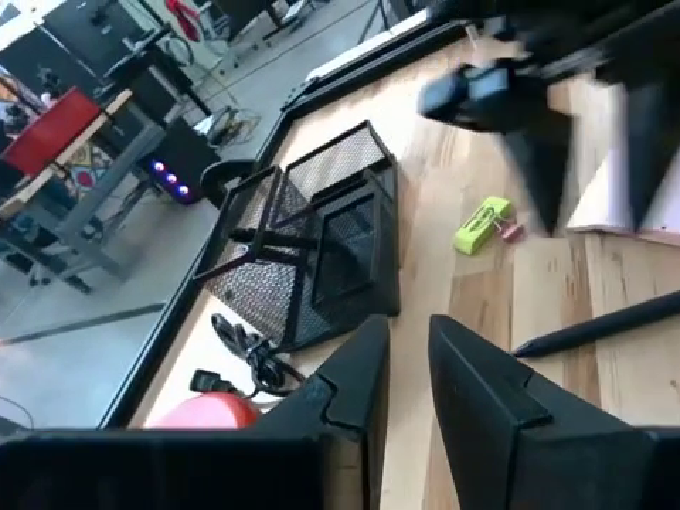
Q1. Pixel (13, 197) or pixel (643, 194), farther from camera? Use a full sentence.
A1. Of the pair pixel (13, 197) and pixel (643, 194), the one farther out is pixel (13, 197).

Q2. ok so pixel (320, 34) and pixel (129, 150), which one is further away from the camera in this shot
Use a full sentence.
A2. Given pixel (320, 34) and pixel (129, 150), the farther one from the lens is pixel (320, 34).

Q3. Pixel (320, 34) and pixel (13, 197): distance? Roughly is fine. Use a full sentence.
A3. The straight-line distance between pixel (320, 34) and pixel (13, 197) is 3.0 m.

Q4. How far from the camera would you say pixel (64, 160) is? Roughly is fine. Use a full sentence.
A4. Seen from the camera, pixel (64, 160) lies at a depth of 3.3 m.

